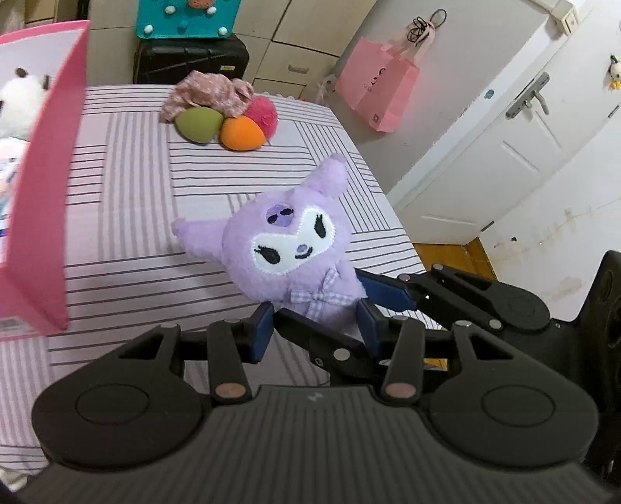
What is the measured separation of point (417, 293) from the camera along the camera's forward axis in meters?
0.158

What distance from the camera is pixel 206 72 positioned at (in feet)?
2.331

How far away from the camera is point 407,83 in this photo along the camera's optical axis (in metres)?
0.778

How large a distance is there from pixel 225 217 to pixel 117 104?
8.25 inches

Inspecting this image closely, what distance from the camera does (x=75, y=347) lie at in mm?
138

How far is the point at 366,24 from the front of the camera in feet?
3.116

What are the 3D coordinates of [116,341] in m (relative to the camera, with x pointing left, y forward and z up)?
(0.136, 0.157, -0.071)

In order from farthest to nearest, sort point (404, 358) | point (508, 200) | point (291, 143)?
1. point (508, 200)
2. point (291, 143)
3. point (404, 358)

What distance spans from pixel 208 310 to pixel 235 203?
109mm

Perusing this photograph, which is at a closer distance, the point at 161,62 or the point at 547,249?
the point at 161,62

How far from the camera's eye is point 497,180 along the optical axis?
107.6cm

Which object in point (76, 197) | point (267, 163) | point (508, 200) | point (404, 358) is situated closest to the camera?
point (404, 358)

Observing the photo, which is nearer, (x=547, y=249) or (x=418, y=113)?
(x=418, y=113)

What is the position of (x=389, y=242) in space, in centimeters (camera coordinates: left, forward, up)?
(-9.3, 34.3, -0.4)

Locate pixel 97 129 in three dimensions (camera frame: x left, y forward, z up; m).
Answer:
(0.233, 0.232, 0.119)

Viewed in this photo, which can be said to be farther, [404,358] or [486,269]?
[486,269]

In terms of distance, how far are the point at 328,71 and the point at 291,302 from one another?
4.175 feet

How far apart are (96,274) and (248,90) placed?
23.0 cm

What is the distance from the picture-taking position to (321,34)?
0.950 meters

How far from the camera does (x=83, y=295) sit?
0.159 metres

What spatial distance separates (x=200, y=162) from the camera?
0.901 feet

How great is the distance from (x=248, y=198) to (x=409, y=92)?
77.1cm

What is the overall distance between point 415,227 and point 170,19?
1255 millimetres
